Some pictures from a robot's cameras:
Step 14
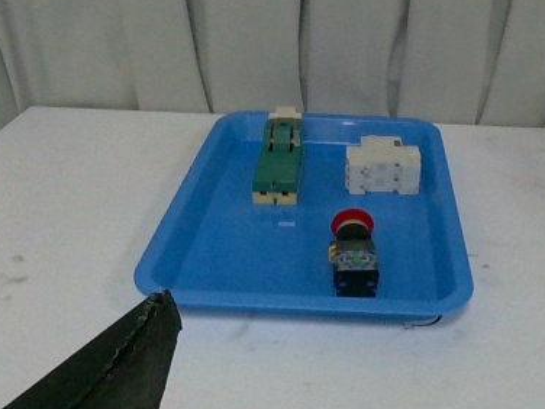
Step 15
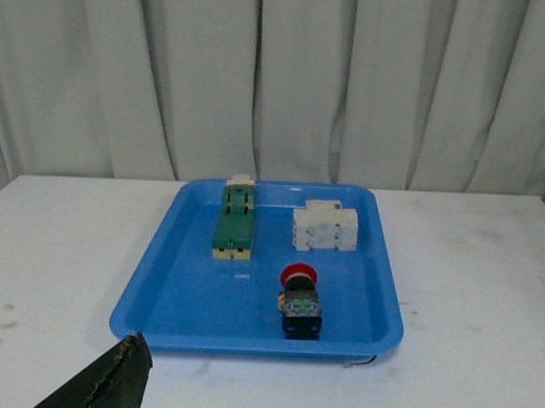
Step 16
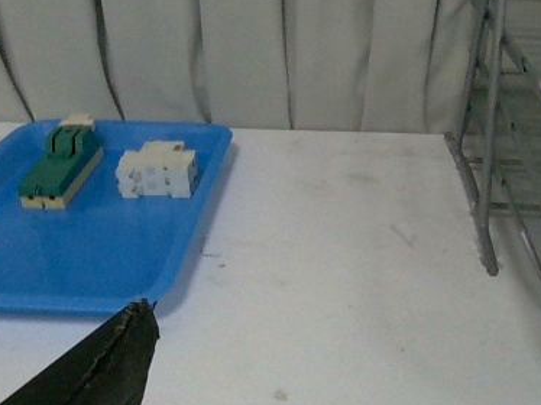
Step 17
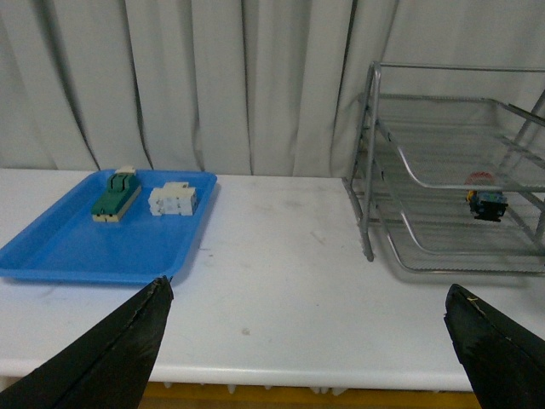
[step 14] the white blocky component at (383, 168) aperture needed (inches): 3.0
